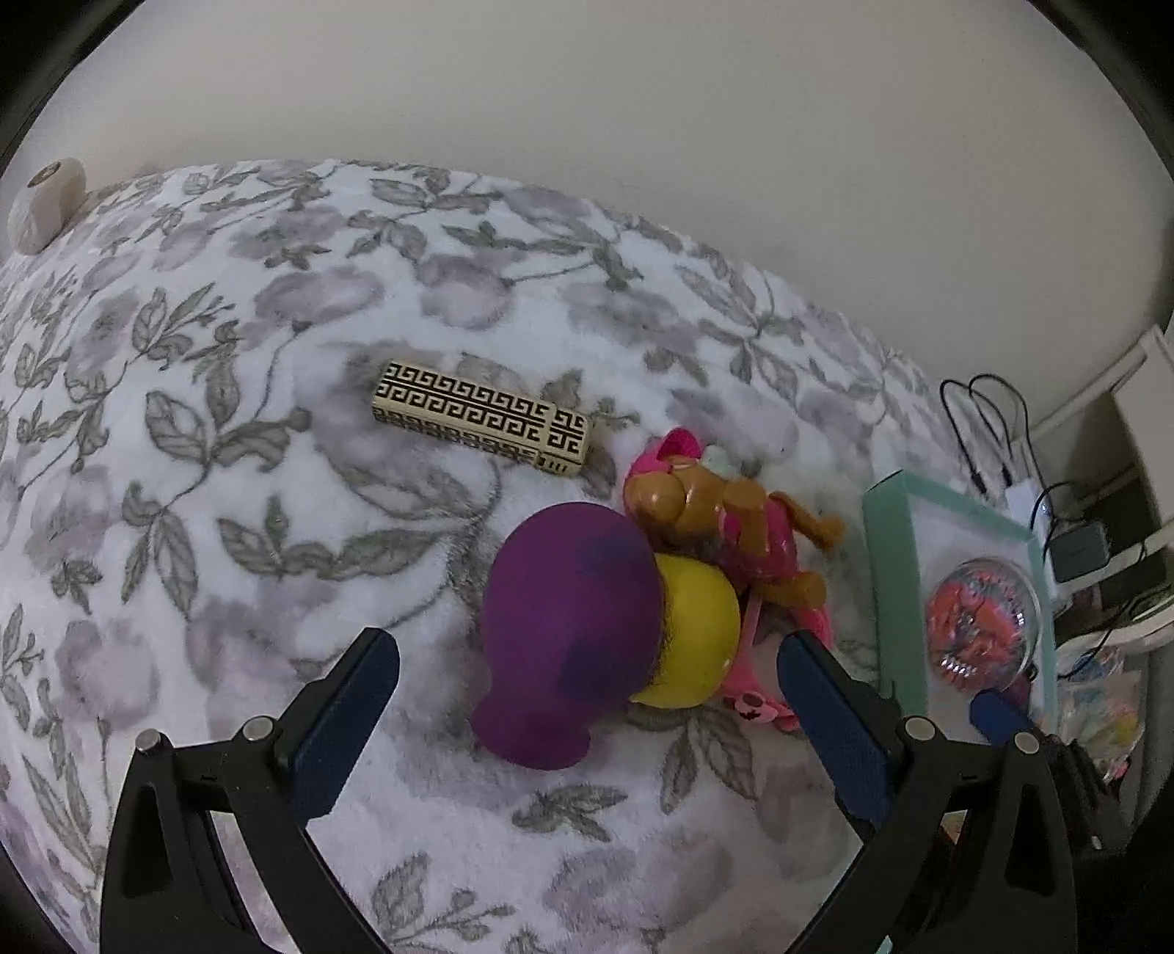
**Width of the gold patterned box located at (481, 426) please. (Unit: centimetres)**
2.2

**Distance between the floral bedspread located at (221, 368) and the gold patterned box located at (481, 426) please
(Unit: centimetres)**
12.8

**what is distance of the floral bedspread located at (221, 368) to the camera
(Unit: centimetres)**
14.3

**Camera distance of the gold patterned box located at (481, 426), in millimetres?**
151

